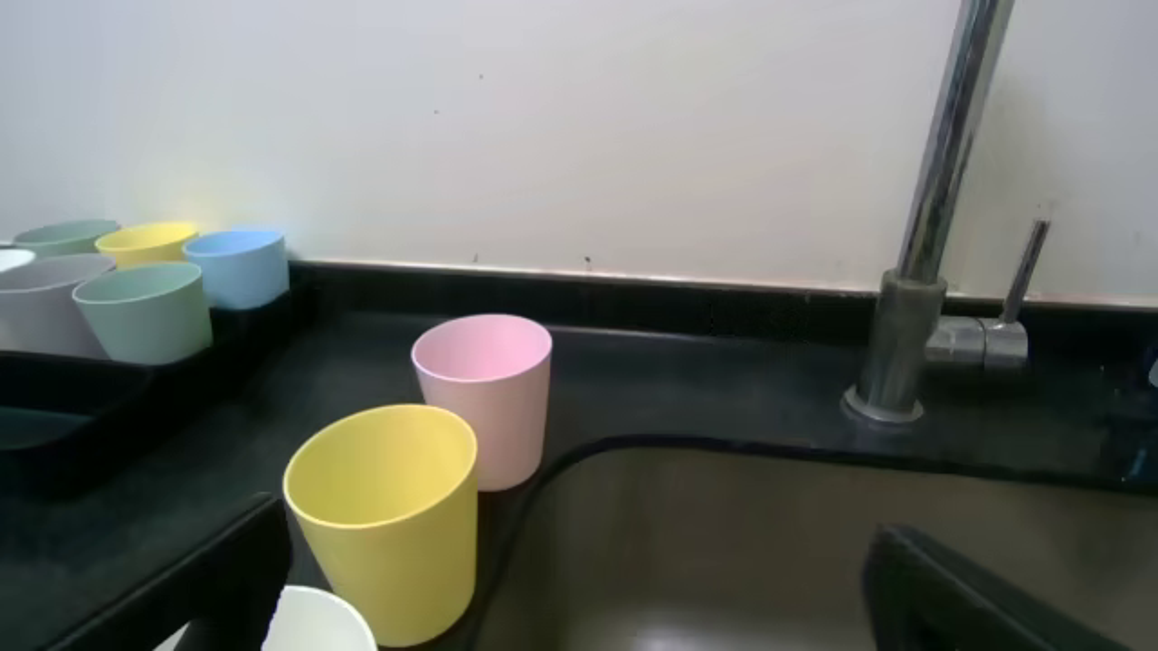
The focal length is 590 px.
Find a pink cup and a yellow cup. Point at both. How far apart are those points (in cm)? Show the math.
Pink cup: pixel (480, 355), depth ≈ 34.8 cm
Yellow cup: pixel (380, 485), depth ≈ 27.5 cm
Difference across the image ≈ 6.7 cm
Depth difference = 34.8 - 27.5 = 7.3 cm
Distance = √(difference across the image² + depth difference²) = √(6.7² + 7.3²) = 9.9 cm
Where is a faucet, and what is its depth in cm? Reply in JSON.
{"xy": [918, 337], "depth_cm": 35.2}
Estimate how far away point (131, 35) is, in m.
0.48
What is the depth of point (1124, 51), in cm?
37.0
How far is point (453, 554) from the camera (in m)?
0.24
